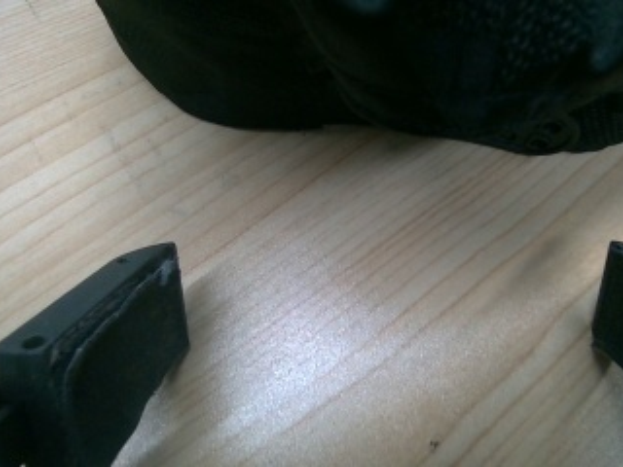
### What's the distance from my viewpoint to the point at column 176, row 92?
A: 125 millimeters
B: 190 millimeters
A

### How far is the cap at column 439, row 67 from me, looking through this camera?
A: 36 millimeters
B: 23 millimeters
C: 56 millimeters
C

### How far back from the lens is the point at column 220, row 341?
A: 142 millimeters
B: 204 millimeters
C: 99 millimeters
C

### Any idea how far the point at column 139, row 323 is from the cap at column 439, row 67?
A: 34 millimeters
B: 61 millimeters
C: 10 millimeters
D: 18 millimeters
B

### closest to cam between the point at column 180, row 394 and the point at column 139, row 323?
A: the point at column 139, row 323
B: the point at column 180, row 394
A

